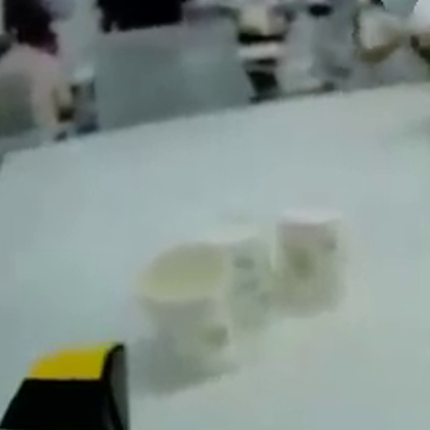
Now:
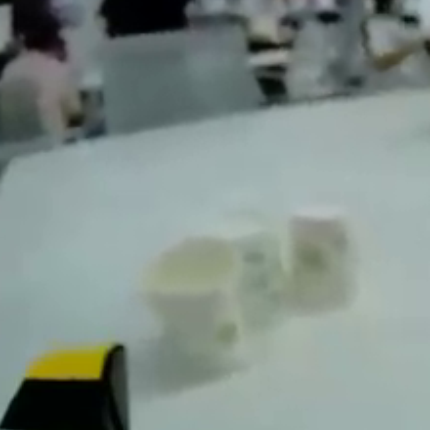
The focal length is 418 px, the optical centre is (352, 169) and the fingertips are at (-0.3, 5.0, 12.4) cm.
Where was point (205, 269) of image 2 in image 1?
[196, 275]
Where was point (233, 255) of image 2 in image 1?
[223, 260]
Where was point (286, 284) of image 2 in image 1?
[275, 284]
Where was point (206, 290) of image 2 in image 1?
[196, 297]
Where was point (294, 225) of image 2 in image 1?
[282, 230]
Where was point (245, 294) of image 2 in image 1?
[235, 297]
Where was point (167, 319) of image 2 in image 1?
[160, 323]
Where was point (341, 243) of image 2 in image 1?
[329, 247]
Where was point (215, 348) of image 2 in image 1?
[206, 351]
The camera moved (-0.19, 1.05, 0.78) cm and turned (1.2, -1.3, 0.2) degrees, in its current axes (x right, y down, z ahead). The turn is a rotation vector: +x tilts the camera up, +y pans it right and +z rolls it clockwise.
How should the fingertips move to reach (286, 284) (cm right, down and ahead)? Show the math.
In image 1: (275, 284)
Lens distortion: small
Corrected for the turn = (275, 284) rotated by (-1.2, 1.3, -0.2) degrees = (285, 293)
Disparity in y = 293 − 284 = 9 px, too small to triangulate
Estimated depth ≈ 34.5 cm
Right of the camera ≈ -5.7 cm
Down from the camera ≈ 9.8 cm
Offset = (right, down, depth) − fingertips = (-5.7, 9.8, 34.5) − (-0.3, 5.0, 12.4) = (-5.4, 4.8, 22.1) cm
Would the fingertips close on that exact spot? no
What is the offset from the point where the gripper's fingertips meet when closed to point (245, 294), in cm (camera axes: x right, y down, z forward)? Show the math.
In image 1: (235, 297)
Lens distortion: too large to triangulate
Estimated depth ≈ 30.6 cm
Right of the camera ≈ -8.3 cm
Down from the camera ≈ 9.6 cm
Offset = (right, down, depth) − fingertips = (-8.3, 9.6, 30.6) − (-0.3, 5.0, 12.4) = (-8.0, 4.6, 18.2) cm
Would the fingertips close on that exact spot? no
